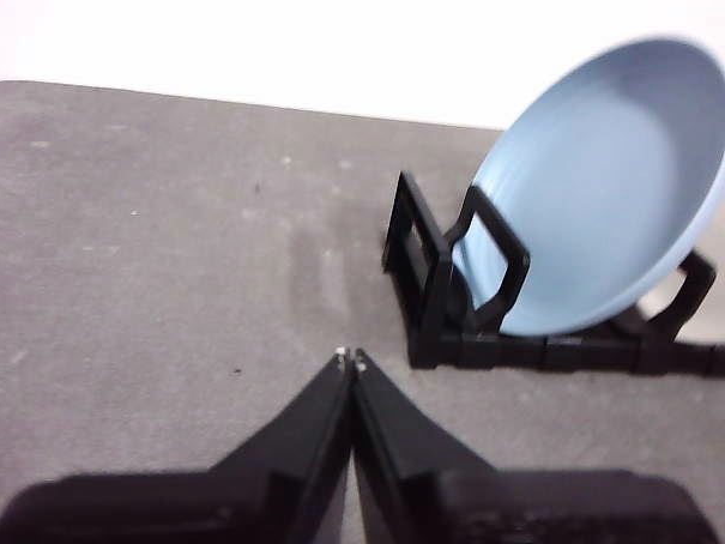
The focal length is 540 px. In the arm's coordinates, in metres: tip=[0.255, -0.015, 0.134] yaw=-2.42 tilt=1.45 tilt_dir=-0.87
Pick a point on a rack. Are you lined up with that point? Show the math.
Rack: pixel (461, 294)
Spot straight below the gripper: below the picture
Error right in the picture ≈ 0.088 m
Error up in the picture ≈ 0.202 m
Picture right, in the arm's axes = (cos(yaw), sin(yaw)) = (cos(-2.42), sin(-2.42)) = (-0.751, -0.661)
Picture up, in the arm's axes = (-sin(yaw), cos(yaw)) = (0.661, -0.751)
Move = error right · picture right + error up · picture up = 0.088 · (-0.751, -0.661) + 0.202 · (0.661, -0.751) = (0.067, -0.210) m
Goal = tip + move = (0.255, -0.015) + (0.067, -0.210) = (0.322, -0.225) m
Distance to move = √(0.067² + (-0.210)²) = 0.220 m
Lined up (within 0.02 m)? 0.220 ≥ 0.02, so no
